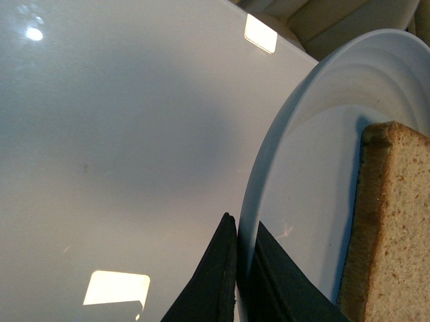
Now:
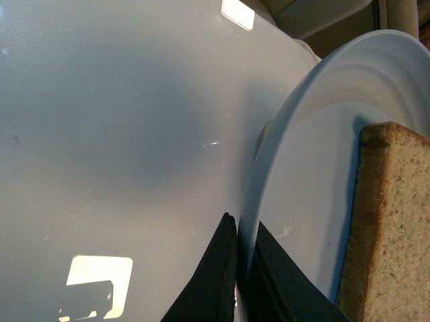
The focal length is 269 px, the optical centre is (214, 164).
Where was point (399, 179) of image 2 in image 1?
moved
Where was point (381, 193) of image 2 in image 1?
moved
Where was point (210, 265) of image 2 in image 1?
on the gripper
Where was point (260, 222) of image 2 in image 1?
on the gripper
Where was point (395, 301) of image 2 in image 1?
moved
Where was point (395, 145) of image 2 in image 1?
moved
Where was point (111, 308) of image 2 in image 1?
out of view
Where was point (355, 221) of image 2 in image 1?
moved
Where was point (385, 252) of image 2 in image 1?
moved
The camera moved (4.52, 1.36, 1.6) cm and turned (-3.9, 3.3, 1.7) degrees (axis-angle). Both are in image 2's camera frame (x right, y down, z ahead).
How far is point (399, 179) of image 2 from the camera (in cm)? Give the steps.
Match in image 1: it moved, so can't triangulate
Depth ≈ 14.3 cm
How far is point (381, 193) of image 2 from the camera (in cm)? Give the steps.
Match in image 1: it moved, so can't triangulate
Depth ≈ 13.7 cm
